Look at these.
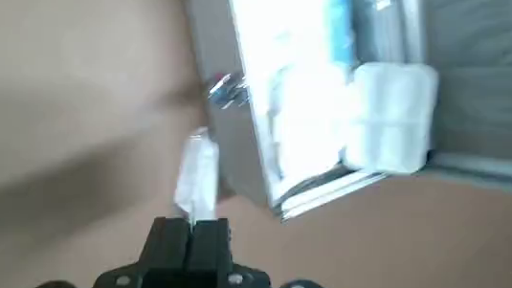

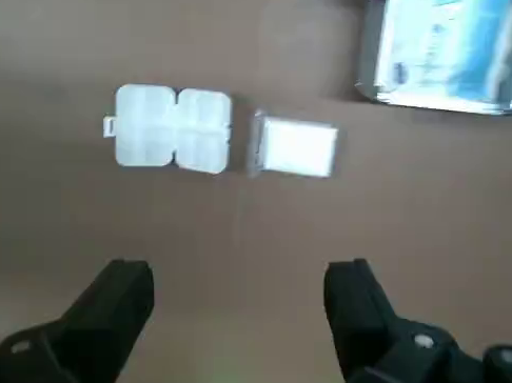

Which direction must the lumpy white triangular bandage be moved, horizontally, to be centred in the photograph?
Right.
